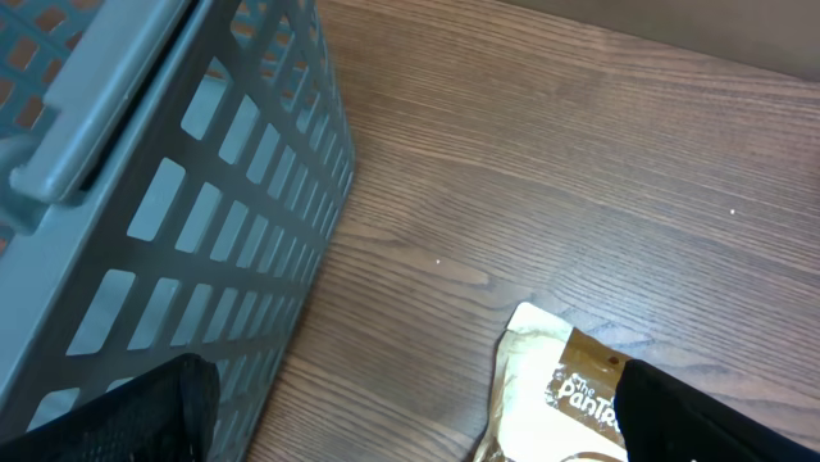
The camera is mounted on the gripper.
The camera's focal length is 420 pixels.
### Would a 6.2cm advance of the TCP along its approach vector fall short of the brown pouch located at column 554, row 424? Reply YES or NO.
YES

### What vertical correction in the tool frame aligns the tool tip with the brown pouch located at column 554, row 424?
17.2cm down

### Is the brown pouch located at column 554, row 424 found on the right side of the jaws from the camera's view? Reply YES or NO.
YES

